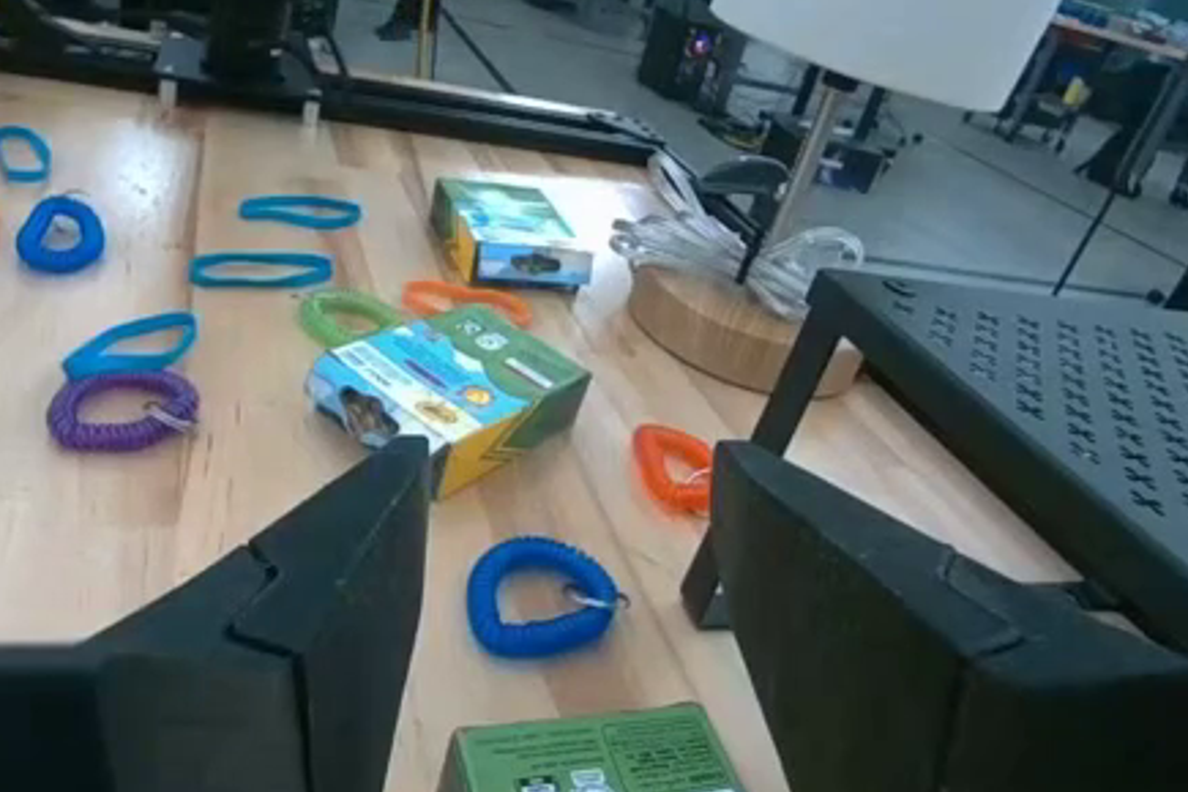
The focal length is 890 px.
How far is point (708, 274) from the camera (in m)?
0.505
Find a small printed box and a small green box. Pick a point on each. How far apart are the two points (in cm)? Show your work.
Small printed box: pixel (501, 228), depth ~ 52.6 cm
Small green box: pixel (624, 760), depth ~ 22.2 cm
Gap in the image plane ~ 16.8 cm
Depth gap = 52.6 - 22.2 = 30.4 cm
Straight-line distance = sqrt(gap in the image plane**2 + depth gap**2) = sqrt(16.8**2 + 30.4**2) = 34.7 cm
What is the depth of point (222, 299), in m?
0.432
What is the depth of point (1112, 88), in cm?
434.0
